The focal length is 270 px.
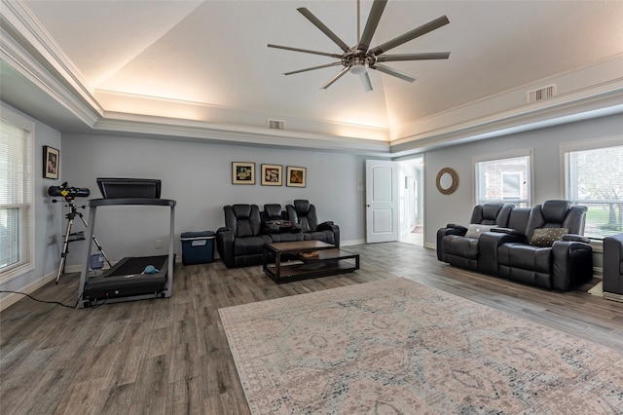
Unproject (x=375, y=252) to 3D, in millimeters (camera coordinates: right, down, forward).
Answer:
(1400, 994, 5961)

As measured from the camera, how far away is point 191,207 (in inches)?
213

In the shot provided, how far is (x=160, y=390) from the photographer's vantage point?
1.70m

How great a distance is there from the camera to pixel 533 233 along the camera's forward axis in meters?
4.09

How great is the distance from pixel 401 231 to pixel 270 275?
6.39m

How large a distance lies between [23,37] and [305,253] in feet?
12.7

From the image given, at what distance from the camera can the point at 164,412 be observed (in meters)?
1.51

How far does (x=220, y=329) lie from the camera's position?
98.2 inches

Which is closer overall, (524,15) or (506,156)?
(524,15)

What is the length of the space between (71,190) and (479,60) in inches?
257

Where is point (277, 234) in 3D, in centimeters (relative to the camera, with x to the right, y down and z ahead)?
(-66, 53, 533)

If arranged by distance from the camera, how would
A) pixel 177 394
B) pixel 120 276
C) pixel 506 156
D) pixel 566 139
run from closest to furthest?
pixel 177 394 < pixel 120 276 < pixel 566 139 < pixel 506 156

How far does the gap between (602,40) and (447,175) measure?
10.4 feet

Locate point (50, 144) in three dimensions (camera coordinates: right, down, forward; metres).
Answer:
(-3.97, -0.95, 4.12)

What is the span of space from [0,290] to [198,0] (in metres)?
4.10

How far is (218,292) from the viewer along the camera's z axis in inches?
138

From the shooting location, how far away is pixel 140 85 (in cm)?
451

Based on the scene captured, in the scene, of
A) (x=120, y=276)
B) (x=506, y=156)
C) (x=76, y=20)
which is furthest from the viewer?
(x=506, y=156)

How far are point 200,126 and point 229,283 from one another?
2863mm

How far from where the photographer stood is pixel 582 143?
4105 millimetres

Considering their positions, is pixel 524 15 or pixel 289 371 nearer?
pixel 289 371

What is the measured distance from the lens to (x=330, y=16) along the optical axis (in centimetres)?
420

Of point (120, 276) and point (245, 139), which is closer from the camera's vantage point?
point (120, 276)
